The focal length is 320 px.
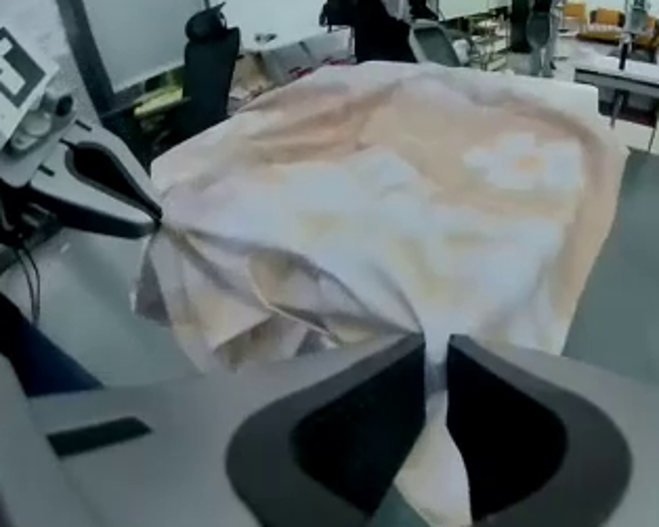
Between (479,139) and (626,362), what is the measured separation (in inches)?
36.09

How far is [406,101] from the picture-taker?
522mm

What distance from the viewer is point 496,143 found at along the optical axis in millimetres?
384

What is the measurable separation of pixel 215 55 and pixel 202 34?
0.175 m

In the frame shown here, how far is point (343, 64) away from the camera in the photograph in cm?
215.9

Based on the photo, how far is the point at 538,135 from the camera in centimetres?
36.9

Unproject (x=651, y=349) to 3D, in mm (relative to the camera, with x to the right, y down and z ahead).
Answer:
(976, 357, 698)

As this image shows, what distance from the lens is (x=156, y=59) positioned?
7.425ft

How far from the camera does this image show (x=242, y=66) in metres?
2.026

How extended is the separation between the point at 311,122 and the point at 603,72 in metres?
1.837

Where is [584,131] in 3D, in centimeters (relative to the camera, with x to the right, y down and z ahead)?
(36.2, -18.1, 33.1)

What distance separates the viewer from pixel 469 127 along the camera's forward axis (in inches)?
16.77

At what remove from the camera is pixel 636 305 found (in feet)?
2.610

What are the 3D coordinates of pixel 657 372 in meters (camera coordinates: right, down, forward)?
(0.944, 0.419, 0.652)

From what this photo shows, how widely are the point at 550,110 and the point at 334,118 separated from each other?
39.3cm

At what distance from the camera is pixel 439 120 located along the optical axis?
18.17 inches
